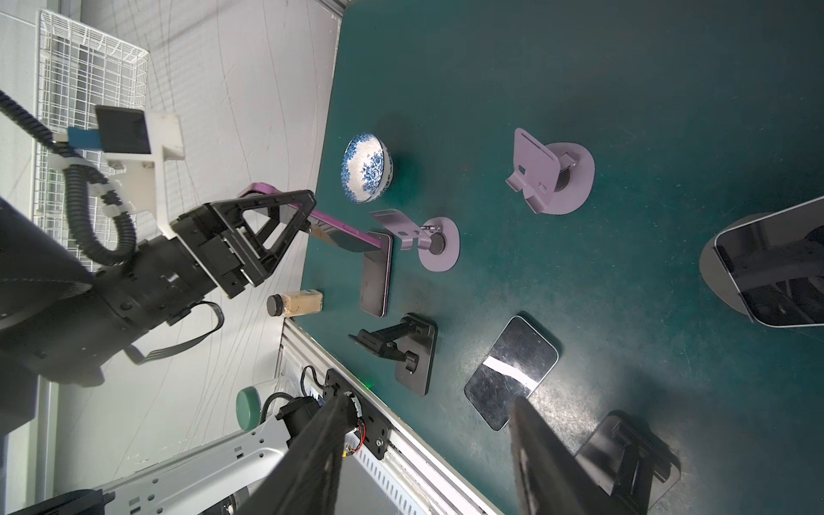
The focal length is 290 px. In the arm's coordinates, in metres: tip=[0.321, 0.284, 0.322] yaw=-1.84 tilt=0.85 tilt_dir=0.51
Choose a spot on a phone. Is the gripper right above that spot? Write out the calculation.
Phone: at (522, 358)
Where the gripper would land: (591, 321)
Error right in the picture ≈ -0.080 m
Error up in the picture ≈ -0.050 m
Picture right, in the arm's axes = (cos(yaw), sin(yaw)) = (cos(-1.84), sin(-1.84)) = (-0.266, -0.964)
Picture up, in the arm's axes = (-sin(yaw), cos(yaw)) = (0.964, -0.266)
Move = error right × picture right + error up × picture up = -0.080 × (-0.266, -0.964) + (-0.050) × (0.964, -0.266) = (-0.027, 0.090) m
Target = tip + move = (0.321, 0.284) + (-0.027, 0.090) = (0.294, 0.374) m
Distance to move = √((-0.027)² + 0.090²) = 0.094 m
Lined up (within 0.02 m)? 0.094 ≥ 0.02, so no
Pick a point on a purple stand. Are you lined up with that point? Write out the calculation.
Purple stand: at (553, 176)
Where the gripper would land: (591, 321)
Error right in the picture ≈ -0.012 m
Error up in the picture ≈ 0.140 m
Picture right, in the arm's axes = (cos(yaw), sin(yaw)) = (cos(-1.84), sin(-1.84)) = (-0.266, -0.964)
Picture up, in the arm's axes = (-sin(yaw), cos(yaw)) = (0.964, -0.266)
Move = error right × picture right + error up × picture up = -0.012 × (-0.266, -0.964) + 0.140 × (0.964, -0.266) = (0.138, -0.026) m
Target = tip + move = (0.321, 0.284) + (0.138, -0.026) = (0.459, 0.258) m
Distance to move = √(0.138² + (-0.026)²) = 0.140 m
Lined up (within 0.02 m)? 0.140 ≥ 0.02, so no
